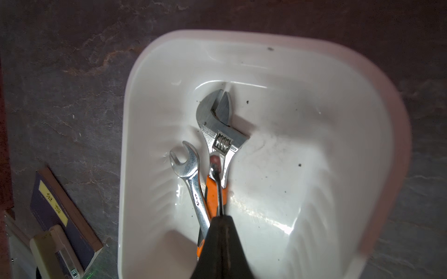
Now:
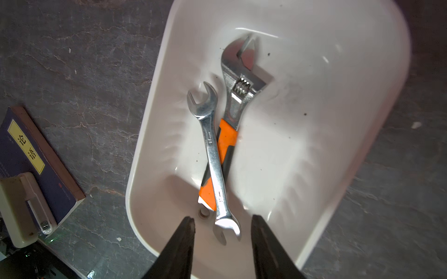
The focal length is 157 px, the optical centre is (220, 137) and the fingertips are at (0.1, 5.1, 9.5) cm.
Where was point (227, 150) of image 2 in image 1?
[217, 211]
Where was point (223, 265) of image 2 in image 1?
out of view
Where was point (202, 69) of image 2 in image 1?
[182, 124]
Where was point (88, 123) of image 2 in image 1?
[95, 180]
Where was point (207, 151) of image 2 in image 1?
[196, 212]
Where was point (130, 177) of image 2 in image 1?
[119, 249]
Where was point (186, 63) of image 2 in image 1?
[159, 126]
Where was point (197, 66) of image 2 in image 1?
[174, 124]
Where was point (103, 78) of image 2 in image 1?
[101, 139]
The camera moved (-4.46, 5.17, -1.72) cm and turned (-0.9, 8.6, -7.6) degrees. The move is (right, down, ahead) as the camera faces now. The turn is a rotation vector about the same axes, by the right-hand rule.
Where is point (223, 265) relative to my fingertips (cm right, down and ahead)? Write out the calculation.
In image 1: out of view, so can't triangulate
Depth by eye ≈ 16.1 cm
Right of the camera ≈ 0.3 cm
Down from the camera ≈ 12.3 cm
From the fingertips = (right, down, depth) - fingertips = (0.3, 12.3, 16.1) - (0.1, 5.1, 9.5) = (0.2, 7.2, 6.6) cm
Between the fingers? no
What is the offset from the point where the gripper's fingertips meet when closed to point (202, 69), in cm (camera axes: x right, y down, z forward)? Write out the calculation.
In image 1: (182, 124)
Lens distortion: small
Corrected for the turn = (182, 124) rotated by (0.9, -8.6, 7.6) degrees = (158, 114)
Shift in y = 114 - 69 = 45 px
Pixels from centre = 114 - 137 = -23 px
Depth = (focal length × move down - pixels from centre × move ahead) / shift = (157 × 5.17 - (-23) × (-1.72)) / 45 = (811.69 - 39.56) / 45 = 772.13 / 45 = 17.2 cm
Right of the camera ≈ -1.9 cm
Down from the camera ≈ -7.0 cm
From the fingertips = (right, down, depth) - fingertips = (-1.9, -7.0, 17.2) - (0.1, 5.1, 9.5) = (-2.0, -12.1, 7.7) cm
Between the fingers? no
